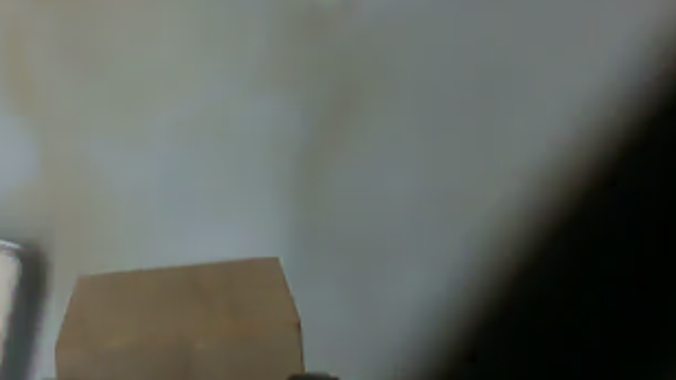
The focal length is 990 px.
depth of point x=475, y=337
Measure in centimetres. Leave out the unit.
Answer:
40.8
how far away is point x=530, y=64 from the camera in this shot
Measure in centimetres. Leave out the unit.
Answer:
41.3
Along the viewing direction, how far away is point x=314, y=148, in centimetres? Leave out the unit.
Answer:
40.4
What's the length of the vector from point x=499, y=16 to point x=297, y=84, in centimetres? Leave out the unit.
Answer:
8.6
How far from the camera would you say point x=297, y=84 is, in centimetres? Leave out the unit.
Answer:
40.4
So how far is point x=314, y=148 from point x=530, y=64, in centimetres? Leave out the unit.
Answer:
9.3
